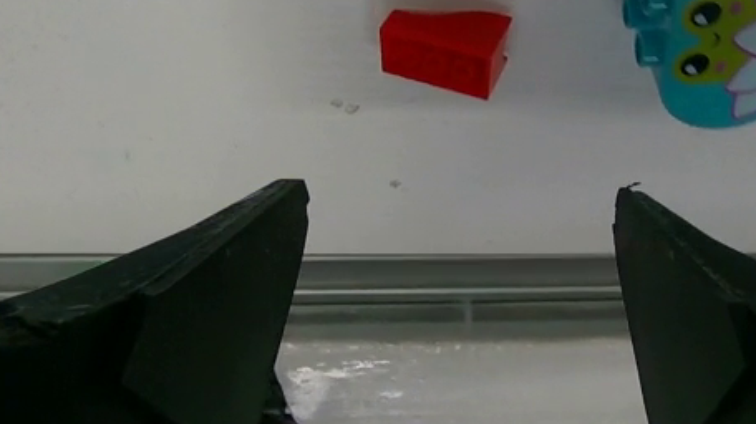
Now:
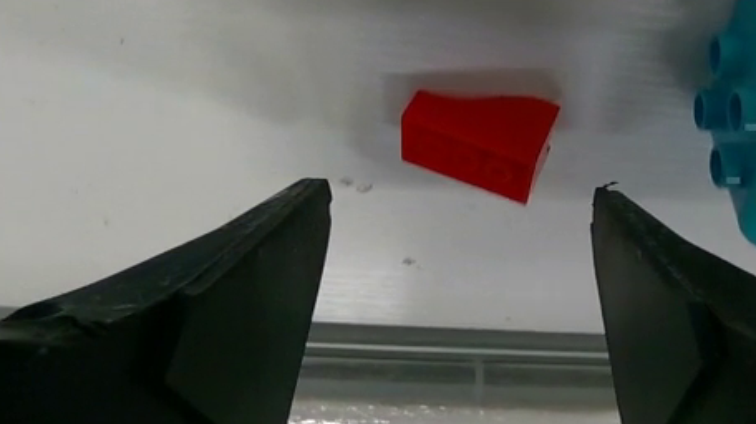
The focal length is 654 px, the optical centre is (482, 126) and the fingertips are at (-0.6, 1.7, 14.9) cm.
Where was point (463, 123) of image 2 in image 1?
[432, 31]
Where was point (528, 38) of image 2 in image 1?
out of view
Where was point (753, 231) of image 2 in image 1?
[673, 104]
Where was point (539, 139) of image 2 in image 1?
[496, 39]
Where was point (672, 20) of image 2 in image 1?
out of view
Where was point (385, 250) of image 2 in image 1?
[373, 174]
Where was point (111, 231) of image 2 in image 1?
[133, 165]
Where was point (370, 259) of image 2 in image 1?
[359, 184]
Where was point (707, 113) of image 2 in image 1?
[631, 13]
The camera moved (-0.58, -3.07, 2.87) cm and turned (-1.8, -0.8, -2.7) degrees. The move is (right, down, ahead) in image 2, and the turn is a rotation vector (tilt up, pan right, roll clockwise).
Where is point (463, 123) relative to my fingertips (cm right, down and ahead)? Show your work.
In image 1: (432, 31)
Lens distortion: small
Corrected for the turn = (432, 31) rotated by (1.8, 0.8, 2.7) degrees = (446, 8)
Parallax in y = 8 - 123 = -115 px
Pixels from centre = 8 - 126 = -118 px
Depth = (focal length × move down - pixels from centre × move ahead) / parallax = (654 × (-3.07) - (-118) × 2.87) / (-115) = (-2007.78 - (-338.66)) / (-115) = -1669.12 / (-115) = 14.5 cm
Right of the camera = (x - centre x) × depth / focal length = (463 - 482) × 14.5 / 654 = -0.4 cm
Down from the camera = (y - centre y) × depth / focal length = (123 - 126) × 14.5 / 654 = -0.1 cm
Offset = (right, down, depth) - fingertips = (-0.4, -0.1, 14.5) - (-0.6, 1.7, 14.9) = (0.2, -1.8, -0.4) cm
Between the fingers? maybe
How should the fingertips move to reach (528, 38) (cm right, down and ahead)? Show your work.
In image 1: out of view, so can't triangulate
Depth by eye ≈ 13.9 cm
Right of the camera = (x - centre x) × depth / focal length = (528 - 482) × 13.9 / 654 = 1.0 cm
Down from the camera = (y - centre y) × depth / focal length = (38 - 126) × 13.9 / 654 = -1.9 cm
Offset = (right, down, depth) - fingertips = (1.0, -1.9, 13.9) - (-0.6, 1.7, 14.9) = (1.6, -3.6, -1.0) cm
Between the fingers? no
